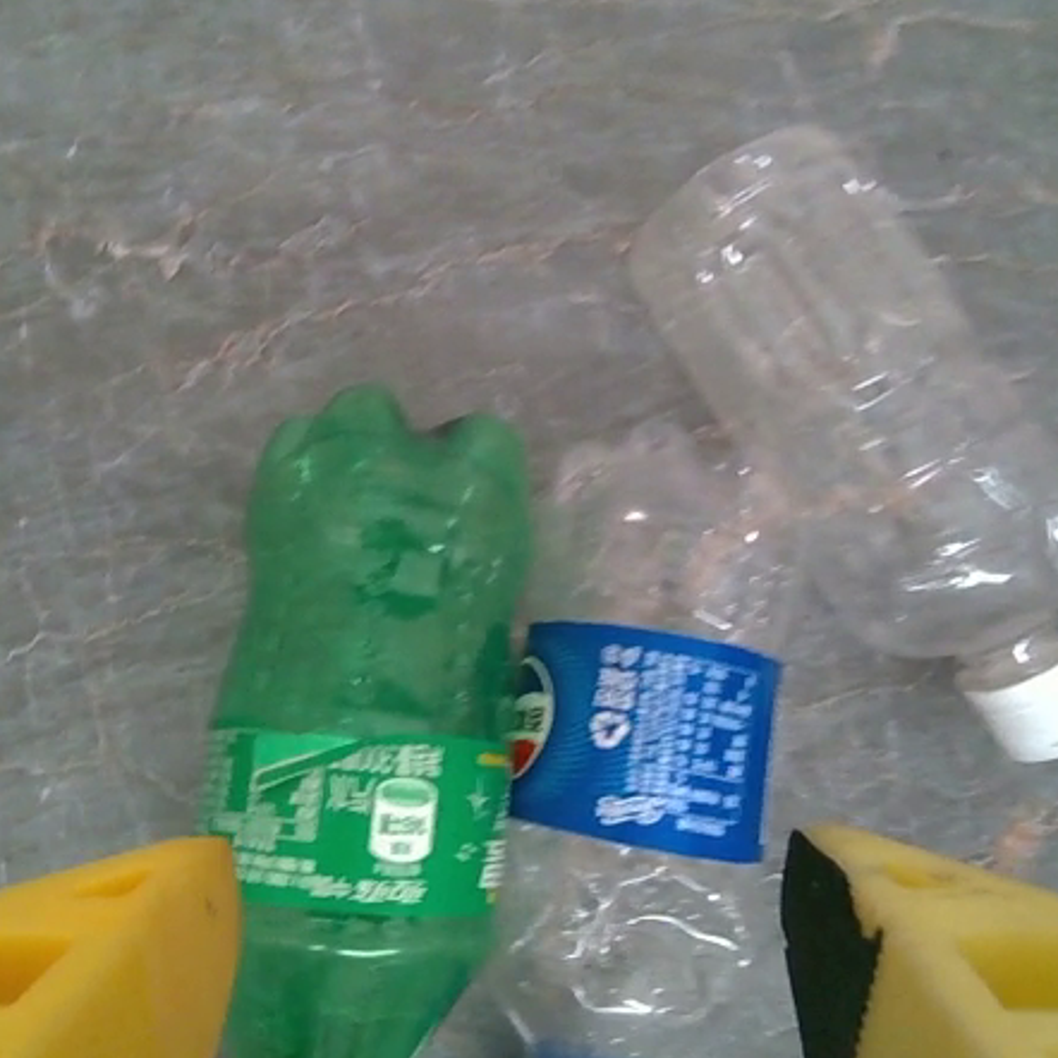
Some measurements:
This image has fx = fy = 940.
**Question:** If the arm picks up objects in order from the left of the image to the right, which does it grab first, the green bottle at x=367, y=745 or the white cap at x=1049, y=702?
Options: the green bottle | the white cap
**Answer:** the green bottle

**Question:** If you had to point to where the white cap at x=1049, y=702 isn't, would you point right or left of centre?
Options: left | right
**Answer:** left

